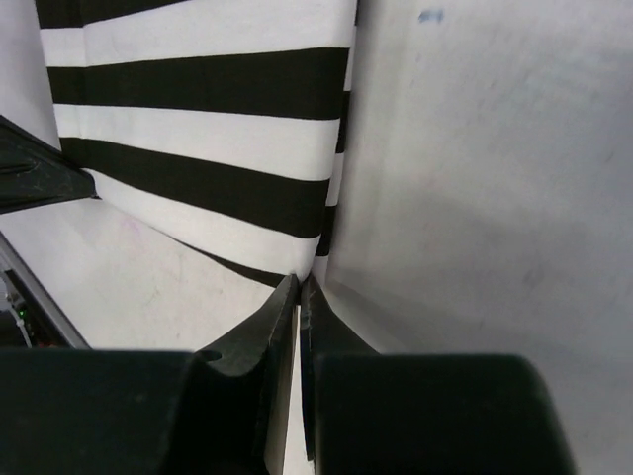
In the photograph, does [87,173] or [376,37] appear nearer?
[376,37]

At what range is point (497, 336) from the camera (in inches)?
4.55

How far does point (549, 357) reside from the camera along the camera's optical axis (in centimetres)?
10.8

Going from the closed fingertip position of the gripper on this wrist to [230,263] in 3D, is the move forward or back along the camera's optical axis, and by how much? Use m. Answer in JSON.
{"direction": "forward", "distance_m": 0.034}

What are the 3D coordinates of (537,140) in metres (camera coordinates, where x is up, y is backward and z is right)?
(0.026, -0.096, 0.055)

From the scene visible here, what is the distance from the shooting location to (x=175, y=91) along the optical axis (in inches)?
6.77

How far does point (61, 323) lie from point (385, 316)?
433 mm

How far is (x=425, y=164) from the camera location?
11.6 cm

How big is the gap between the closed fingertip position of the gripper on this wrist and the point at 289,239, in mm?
19

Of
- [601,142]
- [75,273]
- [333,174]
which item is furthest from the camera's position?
[75,273]

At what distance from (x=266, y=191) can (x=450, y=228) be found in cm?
7.2

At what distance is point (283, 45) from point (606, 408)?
5.64 inches

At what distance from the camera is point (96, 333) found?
36.5 centimetres

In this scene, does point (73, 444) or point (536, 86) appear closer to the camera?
point (73, 444)

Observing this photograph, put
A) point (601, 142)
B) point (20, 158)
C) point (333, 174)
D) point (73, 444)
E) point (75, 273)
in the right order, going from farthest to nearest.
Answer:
1. point (75, 273)
2. point (20, 158)
3. point (333, 174)
4. point (601, 142)
5. point (73, 444)

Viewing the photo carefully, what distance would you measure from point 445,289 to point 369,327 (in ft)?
0.12

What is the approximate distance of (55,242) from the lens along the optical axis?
1.215ft

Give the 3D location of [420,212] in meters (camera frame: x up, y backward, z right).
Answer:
(0.010, -0.121, 0.032)

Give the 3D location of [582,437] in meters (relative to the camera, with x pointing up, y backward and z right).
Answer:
(-0.055, -0.108, 0.075)

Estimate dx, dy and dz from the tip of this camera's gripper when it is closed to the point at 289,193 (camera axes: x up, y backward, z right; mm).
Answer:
(35, 4, -4)

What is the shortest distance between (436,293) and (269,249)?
7.1cm

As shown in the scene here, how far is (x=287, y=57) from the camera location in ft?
0.42

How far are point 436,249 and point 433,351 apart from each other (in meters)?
0.04

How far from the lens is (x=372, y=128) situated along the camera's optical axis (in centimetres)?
12.4

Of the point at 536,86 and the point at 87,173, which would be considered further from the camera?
the point at 87,173

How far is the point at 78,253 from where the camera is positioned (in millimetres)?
337

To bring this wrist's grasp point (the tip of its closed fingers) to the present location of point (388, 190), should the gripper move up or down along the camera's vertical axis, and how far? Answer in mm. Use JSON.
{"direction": "up", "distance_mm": 34}
